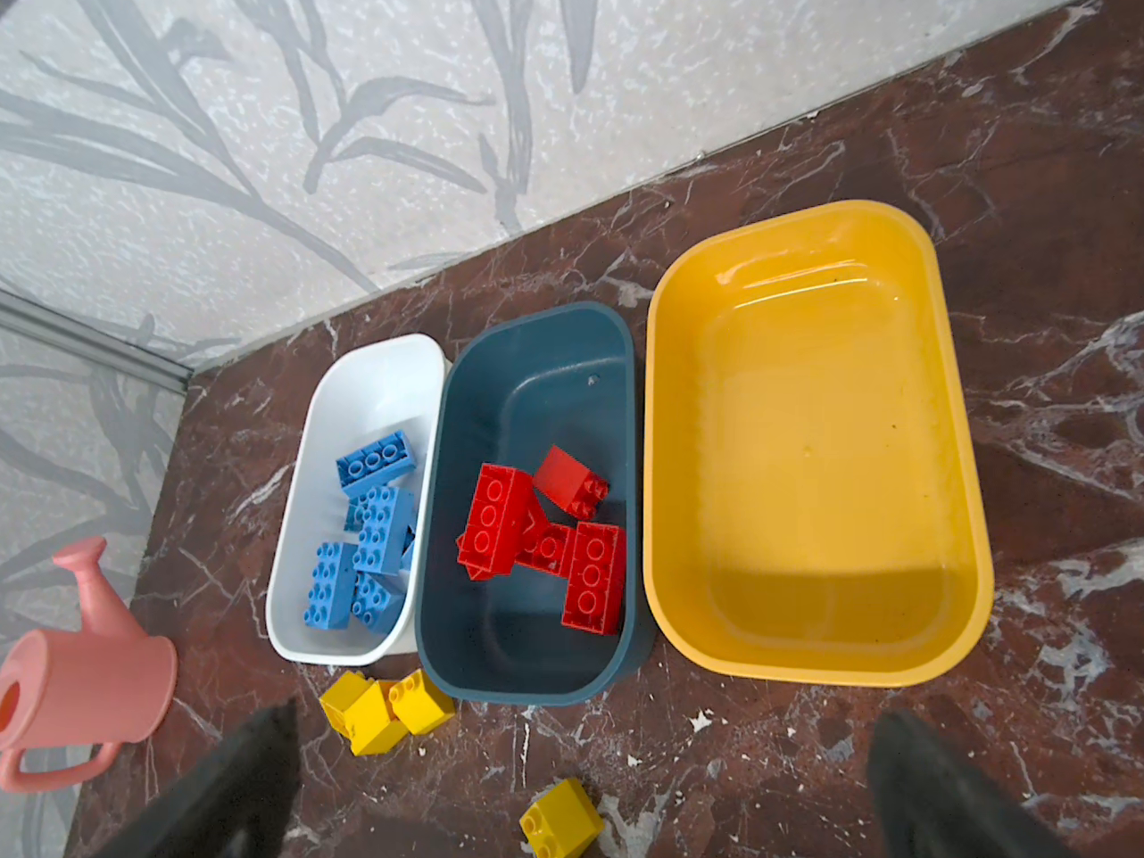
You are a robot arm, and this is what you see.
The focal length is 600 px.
Measured across, the yellow lego at pixel 563,826 comes to forty-two millimetres.
